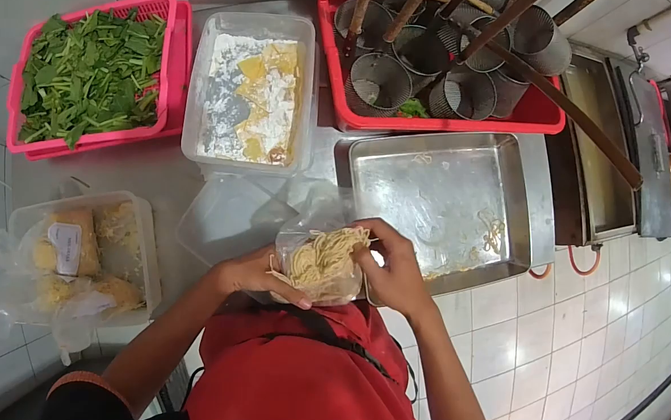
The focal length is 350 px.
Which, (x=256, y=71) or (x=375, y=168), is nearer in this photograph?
(x=256, y=71)

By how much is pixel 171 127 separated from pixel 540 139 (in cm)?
76.7

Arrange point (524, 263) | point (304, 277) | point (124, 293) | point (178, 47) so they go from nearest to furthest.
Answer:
point (304, 277) < point (124, 293) < point (178, 47) < point (524, 263)

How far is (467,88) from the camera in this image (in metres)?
0.634

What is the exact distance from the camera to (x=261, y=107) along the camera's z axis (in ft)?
1.655

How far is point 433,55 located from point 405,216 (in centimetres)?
29.6

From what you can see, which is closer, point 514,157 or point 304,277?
point 304,277

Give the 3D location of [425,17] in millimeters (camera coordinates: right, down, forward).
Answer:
(172, -346, 548)

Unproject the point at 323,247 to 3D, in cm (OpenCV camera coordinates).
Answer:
(-1.6, 5.0, 46.1)

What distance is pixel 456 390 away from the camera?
0.391 meters

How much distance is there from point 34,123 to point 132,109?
218 millimetres

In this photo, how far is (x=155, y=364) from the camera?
1.152 ft

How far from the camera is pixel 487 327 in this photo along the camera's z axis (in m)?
1.557

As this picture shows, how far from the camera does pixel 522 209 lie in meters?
0.624

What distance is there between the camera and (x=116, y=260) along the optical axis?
0.531 meters

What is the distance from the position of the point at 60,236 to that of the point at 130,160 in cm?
19.9

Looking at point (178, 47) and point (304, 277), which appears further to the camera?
point (178, 47)

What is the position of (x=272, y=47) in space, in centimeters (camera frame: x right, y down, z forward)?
(-9.5, -26.6, 51.7)

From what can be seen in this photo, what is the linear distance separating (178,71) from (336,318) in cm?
50.7

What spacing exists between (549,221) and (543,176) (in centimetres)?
10.1

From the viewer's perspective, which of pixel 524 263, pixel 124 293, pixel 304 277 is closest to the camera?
pixel 304 277

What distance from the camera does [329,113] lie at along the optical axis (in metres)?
0.570

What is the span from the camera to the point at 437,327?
1.358 feet
